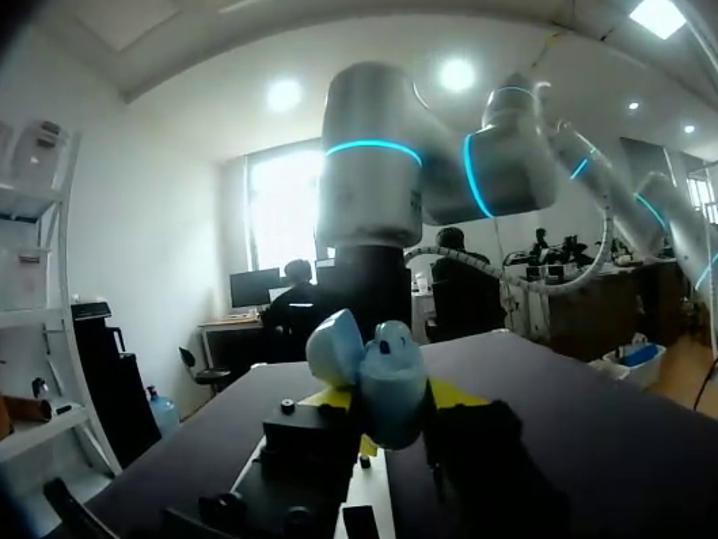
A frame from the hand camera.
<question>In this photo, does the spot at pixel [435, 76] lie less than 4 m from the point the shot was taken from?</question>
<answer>yep</answer>
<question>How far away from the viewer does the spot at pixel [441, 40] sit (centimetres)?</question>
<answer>153.6 cm</answer>
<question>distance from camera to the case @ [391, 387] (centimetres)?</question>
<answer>10.1 cm</answer>
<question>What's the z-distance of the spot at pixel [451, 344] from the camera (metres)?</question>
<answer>0.659 m</answer>
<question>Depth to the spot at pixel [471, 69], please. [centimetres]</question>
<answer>187.4 cm</answer>
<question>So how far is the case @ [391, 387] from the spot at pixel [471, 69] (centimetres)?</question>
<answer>266.5 cm</answer>
